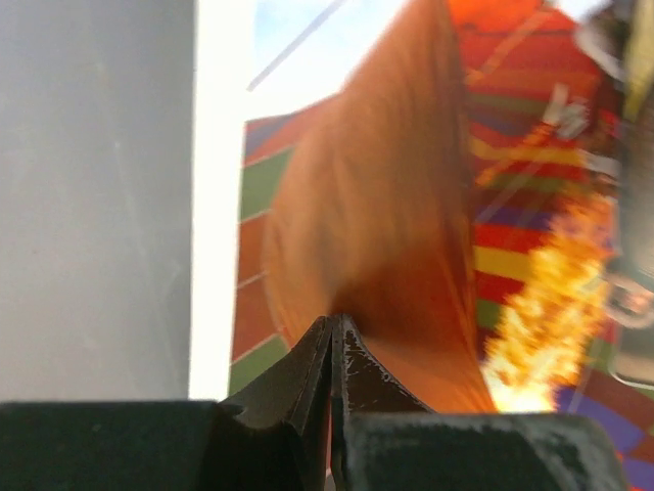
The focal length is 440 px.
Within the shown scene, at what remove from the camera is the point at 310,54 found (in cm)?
11.2

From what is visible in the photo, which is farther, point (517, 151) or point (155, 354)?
point (155, 354)

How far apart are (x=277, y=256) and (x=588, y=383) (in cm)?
10.0

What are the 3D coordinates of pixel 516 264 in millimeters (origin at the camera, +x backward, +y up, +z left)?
(-111, -5, -50)

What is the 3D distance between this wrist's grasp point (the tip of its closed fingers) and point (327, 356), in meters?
0.043

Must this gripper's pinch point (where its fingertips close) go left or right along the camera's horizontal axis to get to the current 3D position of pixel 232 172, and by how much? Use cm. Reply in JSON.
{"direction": "left", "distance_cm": 3.2}

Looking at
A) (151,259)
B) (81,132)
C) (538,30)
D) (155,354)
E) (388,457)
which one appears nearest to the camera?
(388,457)

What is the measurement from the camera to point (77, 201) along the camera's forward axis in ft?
0.478

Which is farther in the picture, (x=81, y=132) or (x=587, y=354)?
(x=81, y=132)

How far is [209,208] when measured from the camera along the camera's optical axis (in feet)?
0.494

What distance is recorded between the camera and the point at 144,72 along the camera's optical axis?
0.442 feet

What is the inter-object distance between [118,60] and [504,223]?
12.2cm

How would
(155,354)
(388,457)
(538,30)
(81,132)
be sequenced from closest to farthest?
(388,457), (538,30), (81,132), (155,354)

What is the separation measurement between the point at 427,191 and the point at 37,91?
0.364 ft

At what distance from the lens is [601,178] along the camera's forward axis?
0.093 meters

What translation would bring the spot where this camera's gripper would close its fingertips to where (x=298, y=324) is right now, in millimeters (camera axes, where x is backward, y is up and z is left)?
(-3, -1, 13)

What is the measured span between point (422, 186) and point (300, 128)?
0.123 ft

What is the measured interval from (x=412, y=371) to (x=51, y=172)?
0.413 ft

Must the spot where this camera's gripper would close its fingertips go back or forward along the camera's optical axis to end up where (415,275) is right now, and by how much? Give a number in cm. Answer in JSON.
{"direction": "back", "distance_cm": 2.1}

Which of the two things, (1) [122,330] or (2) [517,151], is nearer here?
(2) [517,151]

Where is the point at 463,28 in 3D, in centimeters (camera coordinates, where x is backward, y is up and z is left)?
(-9.3, 4.7, -3.0)

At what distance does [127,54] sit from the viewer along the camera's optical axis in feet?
0.441

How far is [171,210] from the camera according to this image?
15.9 centimetres

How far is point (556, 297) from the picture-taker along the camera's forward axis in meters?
0.110

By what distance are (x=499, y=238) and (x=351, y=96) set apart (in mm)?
53

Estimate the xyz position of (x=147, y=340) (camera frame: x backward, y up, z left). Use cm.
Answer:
(-18.9, -4.0, 7.5)

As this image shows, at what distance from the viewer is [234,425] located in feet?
0.124
